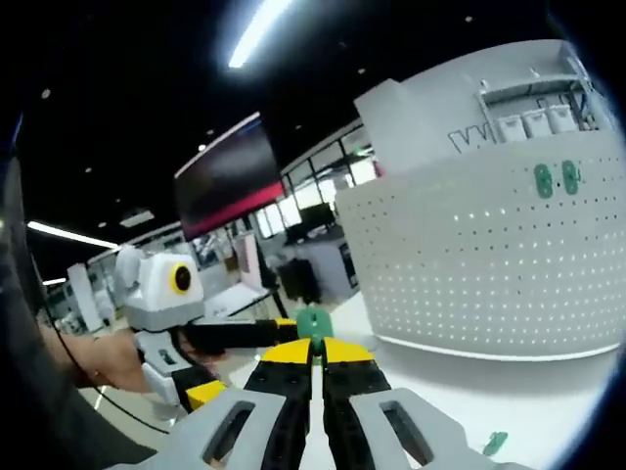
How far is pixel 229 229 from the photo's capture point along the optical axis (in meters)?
4.205

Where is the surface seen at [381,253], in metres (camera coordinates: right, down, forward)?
(0.127, 0.021, 0.390)

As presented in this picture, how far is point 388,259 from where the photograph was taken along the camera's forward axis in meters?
0.383

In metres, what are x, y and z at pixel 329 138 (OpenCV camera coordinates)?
(0.260, -2.203, 4.018)

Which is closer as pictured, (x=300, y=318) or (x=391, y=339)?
(x=300, y=318)

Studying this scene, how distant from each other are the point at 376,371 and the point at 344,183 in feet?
14.403

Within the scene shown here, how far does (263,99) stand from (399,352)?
2.820 meters

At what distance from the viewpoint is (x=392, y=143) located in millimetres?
2464

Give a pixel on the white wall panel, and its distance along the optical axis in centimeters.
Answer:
[469,137], 178.8 centimeters

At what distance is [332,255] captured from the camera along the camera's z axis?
2.655m

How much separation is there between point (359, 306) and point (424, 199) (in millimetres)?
480

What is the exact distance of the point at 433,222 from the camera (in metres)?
0.290

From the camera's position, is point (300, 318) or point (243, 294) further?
point (243, 294)

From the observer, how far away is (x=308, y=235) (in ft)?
10.110

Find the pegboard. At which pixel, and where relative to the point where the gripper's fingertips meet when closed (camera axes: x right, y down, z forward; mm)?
(489,264), offset (250, -21, 104)

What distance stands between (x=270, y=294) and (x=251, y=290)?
11.6cm

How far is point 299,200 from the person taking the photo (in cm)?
534.9

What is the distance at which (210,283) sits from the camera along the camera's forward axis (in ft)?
13.527

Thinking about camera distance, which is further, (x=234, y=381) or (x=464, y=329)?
(x=234, y=381)
